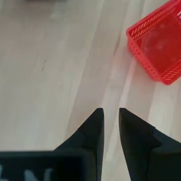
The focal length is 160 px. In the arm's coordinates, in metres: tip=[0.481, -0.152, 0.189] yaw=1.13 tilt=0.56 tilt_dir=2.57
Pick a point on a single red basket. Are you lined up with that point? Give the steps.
Single red basket: at (177, 41)
Where the gripper would land: (94, 119)
Offset right in the picture ≈ 0.165 m
Offset up in the picture ≈ 0.155 m
Picture right, in the arm's axes = (cos(yaw), sin(yaw)) = (cos(1.13), sin(1.13)) = (0.427, 0.904)
Picture up, in the arm's axes = (-sin(yaw), cos(yaw)) = (-0.904, 0.427)
Move = offset right × picture right + offset up × picture up = 0.165 × (0.427, 0.904) + 0.155 × (-0.904, 0.427) = (-0.070, 0.215) m
New position = tip + move = (0.481, -0.152) + (-0.070, 0.215) = (0.411, 0.063) m
Distance to move = √((-0.070)² + 0.215²) = 0.226 m
Lined up (within 0.02 m)? 0.226 ≥ 0.02, so no
